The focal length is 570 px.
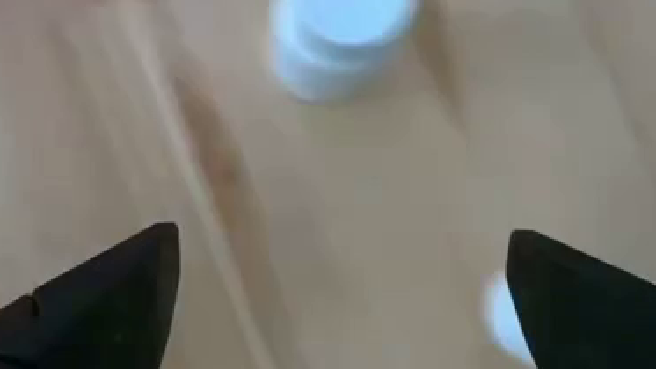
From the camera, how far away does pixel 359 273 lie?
235 mm

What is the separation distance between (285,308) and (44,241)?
0.319 ft

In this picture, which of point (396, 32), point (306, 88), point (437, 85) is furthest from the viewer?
point (437, 85)

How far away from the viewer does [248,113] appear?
0.23 m

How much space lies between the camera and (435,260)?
0.24m

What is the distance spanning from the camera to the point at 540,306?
0.10 metres

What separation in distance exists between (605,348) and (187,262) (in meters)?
0.17

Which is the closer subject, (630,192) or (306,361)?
(306,361)

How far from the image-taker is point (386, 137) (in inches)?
9.46

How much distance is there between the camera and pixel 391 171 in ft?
0.79

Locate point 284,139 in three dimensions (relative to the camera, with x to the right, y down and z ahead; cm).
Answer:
(-1.8, -1.9, 23.3)

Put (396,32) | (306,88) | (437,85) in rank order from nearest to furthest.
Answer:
1. (396,32)
2. (306,88)
3. (437,85)

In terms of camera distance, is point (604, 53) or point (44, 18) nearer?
point (44, 18)

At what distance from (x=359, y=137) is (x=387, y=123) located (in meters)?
0.01

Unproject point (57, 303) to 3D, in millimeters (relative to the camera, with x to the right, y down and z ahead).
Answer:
(-35, 15, 72)

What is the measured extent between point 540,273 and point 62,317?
0.07 m

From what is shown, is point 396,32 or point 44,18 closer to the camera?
point 396,32

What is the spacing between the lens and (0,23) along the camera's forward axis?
0.21 meters

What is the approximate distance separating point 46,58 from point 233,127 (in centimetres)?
7.8

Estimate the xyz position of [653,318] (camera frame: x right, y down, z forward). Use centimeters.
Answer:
(4.1, 1.7, 7.4)

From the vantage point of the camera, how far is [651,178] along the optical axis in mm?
259

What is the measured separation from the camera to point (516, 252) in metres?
0.11

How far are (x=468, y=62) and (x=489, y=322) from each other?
11.1cm
